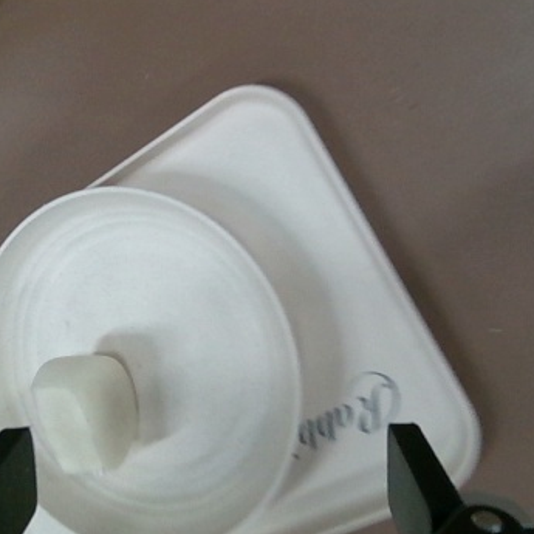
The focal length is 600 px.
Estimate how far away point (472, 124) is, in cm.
27.4
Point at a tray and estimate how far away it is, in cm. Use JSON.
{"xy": [245, 160], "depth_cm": 30.9}
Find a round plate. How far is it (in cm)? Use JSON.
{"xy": [121, 273], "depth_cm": 33.7}
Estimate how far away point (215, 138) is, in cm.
31.4
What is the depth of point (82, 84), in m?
0.344
